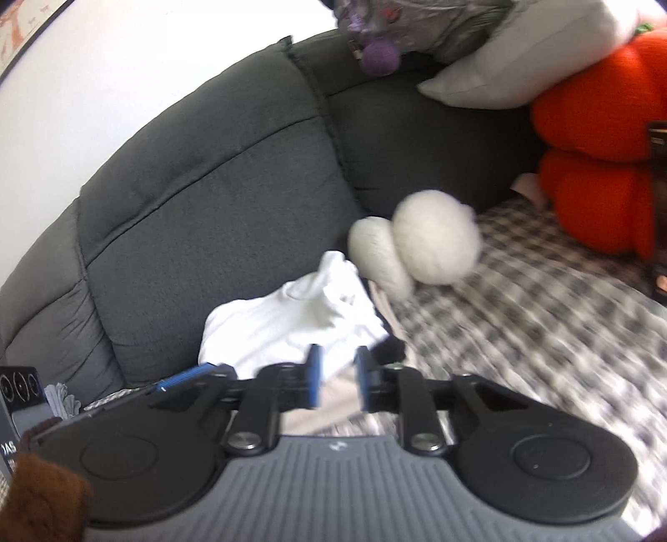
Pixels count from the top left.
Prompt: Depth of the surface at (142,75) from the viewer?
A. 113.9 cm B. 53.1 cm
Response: B

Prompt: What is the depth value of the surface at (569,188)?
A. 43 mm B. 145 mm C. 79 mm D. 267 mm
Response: D

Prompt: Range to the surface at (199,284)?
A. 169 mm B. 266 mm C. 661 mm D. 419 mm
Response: D

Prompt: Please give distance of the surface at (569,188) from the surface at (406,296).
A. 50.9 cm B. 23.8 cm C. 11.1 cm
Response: B

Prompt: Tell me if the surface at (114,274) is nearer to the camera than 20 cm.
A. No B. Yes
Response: A

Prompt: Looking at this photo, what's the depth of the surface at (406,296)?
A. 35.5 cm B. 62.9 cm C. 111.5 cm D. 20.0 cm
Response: A

